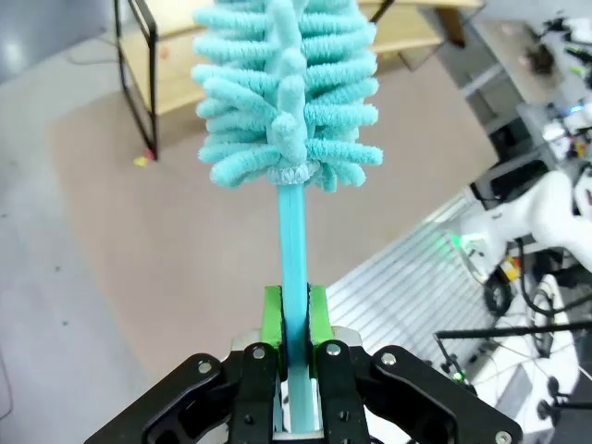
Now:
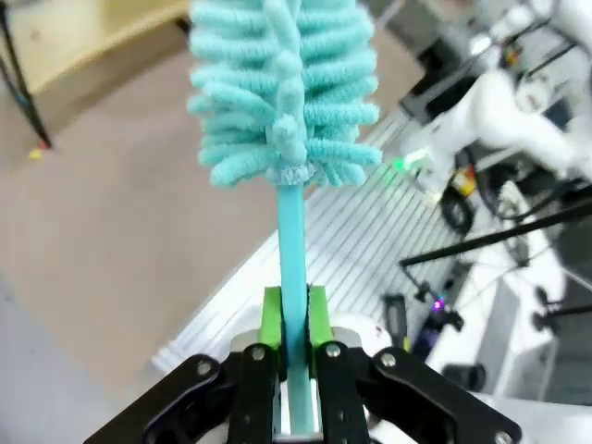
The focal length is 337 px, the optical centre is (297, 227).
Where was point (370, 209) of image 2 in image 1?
[421, 278]
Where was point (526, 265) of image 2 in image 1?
[547, 356]
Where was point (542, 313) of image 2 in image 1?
[550, 402]
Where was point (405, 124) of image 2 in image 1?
[469, 205]
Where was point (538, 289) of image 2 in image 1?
[552, 381]
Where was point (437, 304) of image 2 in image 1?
[458, 376]
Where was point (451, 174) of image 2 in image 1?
[501, 259]
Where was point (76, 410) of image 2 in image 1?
[94, 385]
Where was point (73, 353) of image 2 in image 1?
[137, 346]
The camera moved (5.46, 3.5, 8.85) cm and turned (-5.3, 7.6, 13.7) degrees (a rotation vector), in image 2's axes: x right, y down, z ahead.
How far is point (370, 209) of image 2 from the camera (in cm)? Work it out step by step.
Same point in image 1: (421, 278)
Lens distortion: too large to triangulate
Depth by eye ~ 91.2 cm
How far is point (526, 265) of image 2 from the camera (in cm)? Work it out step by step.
Same point in image 1: (547, 356)
Lens distortion: too large to triangulate
Depth by eye ~ 99.0 cm
